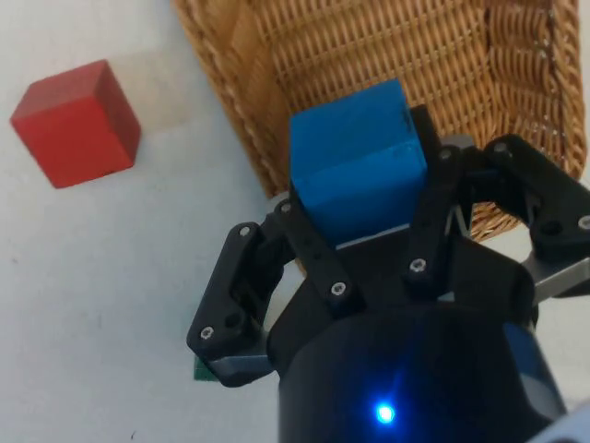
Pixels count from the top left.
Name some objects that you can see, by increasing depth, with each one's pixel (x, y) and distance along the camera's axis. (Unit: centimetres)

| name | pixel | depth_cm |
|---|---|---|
| red cube | [79, 125] | 31.1 |
| wicker basket | [485, 70] | 35.5 |

